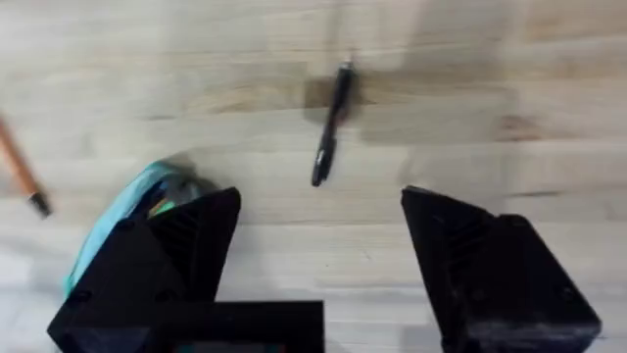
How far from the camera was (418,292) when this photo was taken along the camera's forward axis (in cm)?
43.1

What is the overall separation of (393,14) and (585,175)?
0.795 ft

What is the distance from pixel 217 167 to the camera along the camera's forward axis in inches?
16.02

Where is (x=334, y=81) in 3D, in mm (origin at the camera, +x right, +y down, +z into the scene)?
(16, -87, 351)

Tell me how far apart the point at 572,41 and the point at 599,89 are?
5.1cm

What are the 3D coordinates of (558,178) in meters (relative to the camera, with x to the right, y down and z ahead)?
(0.238, 0.008, 0.354)

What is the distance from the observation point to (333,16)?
329 mm

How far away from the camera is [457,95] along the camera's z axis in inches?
13.31

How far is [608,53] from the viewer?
305 mm

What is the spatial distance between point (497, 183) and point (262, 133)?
0.249 meters

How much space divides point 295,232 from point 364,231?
82 mm

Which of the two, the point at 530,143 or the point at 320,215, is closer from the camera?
the point at 530,143

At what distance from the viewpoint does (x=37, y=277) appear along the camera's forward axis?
1.693ft

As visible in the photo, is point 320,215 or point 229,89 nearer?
point 229,89

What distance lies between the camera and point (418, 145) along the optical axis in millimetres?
362

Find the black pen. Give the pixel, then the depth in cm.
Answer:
(331, 123), 36.2 cm

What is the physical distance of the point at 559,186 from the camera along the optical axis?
0.357 metres

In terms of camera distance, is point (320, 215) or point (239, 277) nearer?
point (320, 215)
